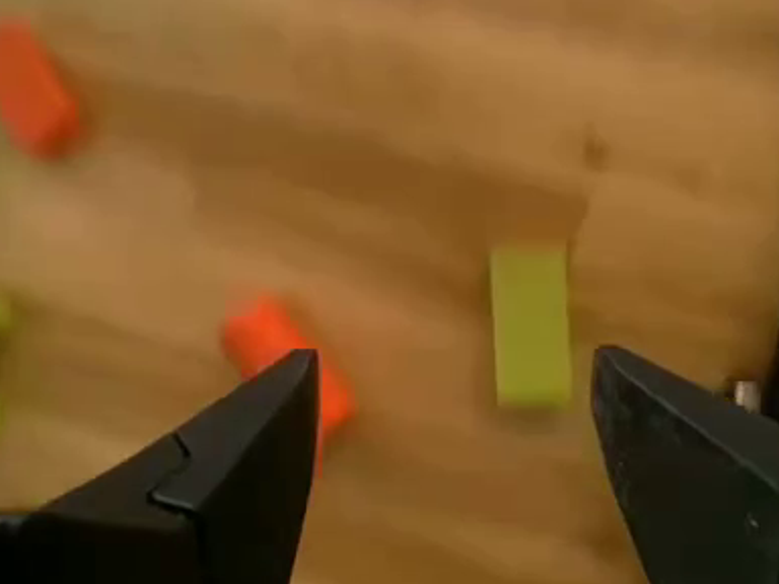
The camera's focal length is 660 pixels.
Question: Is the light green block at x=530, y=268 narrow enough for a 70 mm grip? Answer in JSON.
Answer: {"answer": true}

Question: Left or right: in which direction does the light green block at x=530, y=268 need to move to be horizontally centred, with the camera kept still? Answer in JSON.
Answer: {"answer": "left"}

